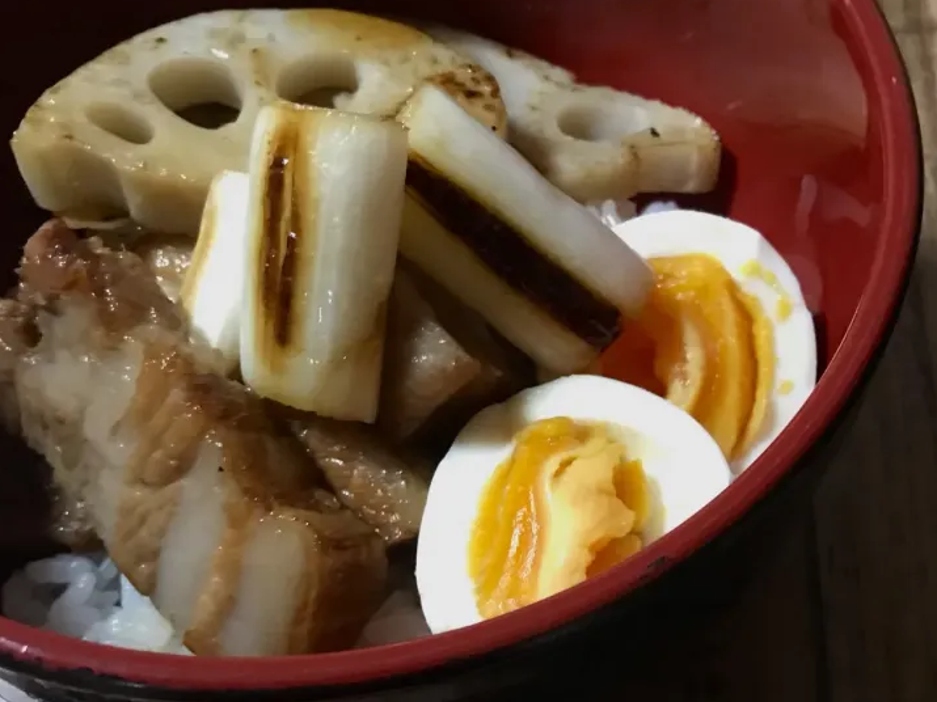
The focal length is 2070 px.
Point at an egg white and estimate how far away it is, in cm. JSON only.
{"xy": [493, 440], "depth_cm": 30.4}
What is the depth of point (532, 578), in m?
0.292
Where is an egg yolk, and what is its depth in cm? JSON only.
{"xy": [700, 349], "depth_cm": 31.8}
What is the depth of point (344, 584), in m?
0.280
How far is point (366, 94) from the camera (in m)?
0.324
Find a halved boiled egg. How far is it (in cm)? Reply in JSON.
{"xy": [556, 495], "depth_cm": 29.3}
